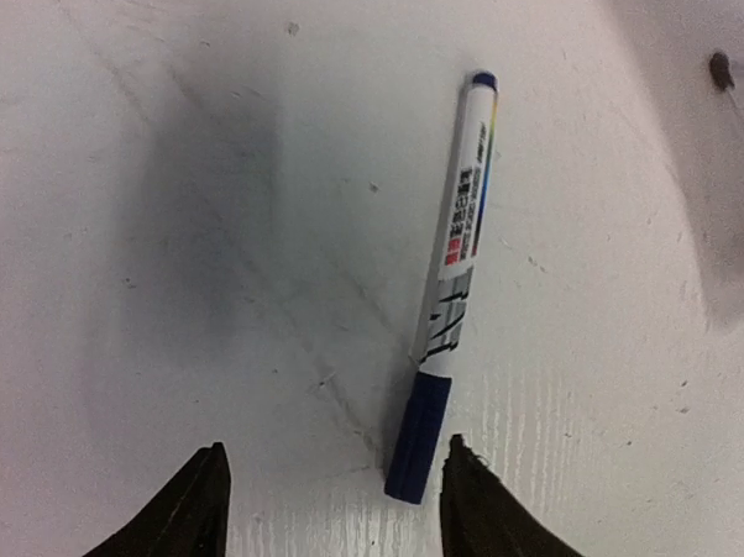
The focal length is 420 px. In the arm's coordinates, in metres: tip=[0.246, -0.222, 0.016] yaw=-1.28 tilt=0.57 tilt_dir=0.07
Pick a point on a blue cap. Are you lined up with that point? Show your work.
Blue cap: pixel (419, 439)
Where the gripper would land: (328, 437)
Offset right in the image ≈ 0.027 m
Offset up in the image ≈ -0.001 m
Image right, in the arm's axes = (cos(yaw), sin(yaw)) = (cos(-1.28), sin(-1.28)) = (0.287, -0.958)
Image up, in the arm's axes = (-sin(yaw), cos(yaw)) = (0.958, 0.287)
Move = offset right × image right + offset up × image up = 0.027 × (0.287, -0.958) + (-0.001) × (0.958, 0.287) = (0.007, -0.026) m
Goal = tip + move = (0.246, -0.222) + (0.007, -0.026) = (0.253, -0.248) m
Distance to move = √(0.007² + (-0.026)²) = 0.027 m
Lined up (within 0.02 m)? 0.027 ≥ 0.02, so no
